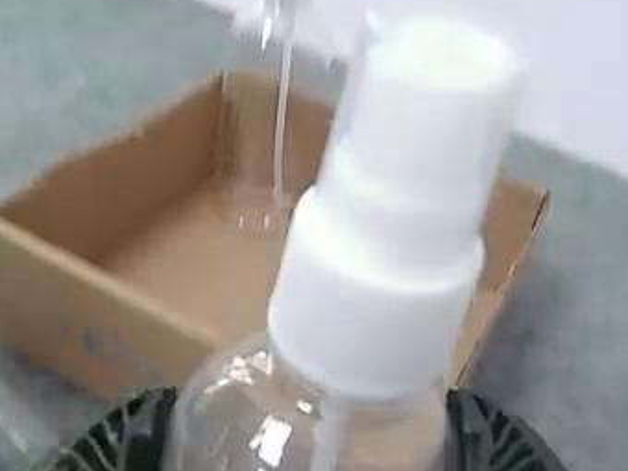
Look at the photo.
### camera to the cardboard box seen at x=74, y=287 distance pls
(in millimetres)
About 248 millimetres.

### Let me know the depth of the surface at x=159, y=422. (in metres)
About 0.118 metres.

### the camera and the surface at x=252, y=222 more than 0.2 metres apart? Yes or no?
Yes.

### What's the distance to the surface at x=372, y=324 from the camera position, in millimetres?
About 102 millimetres.

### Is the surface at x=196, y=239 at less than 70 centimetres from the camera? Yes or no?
Yes.

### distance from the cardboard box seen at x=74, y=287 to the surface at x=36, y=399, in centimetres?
About 5.0 centimetres.

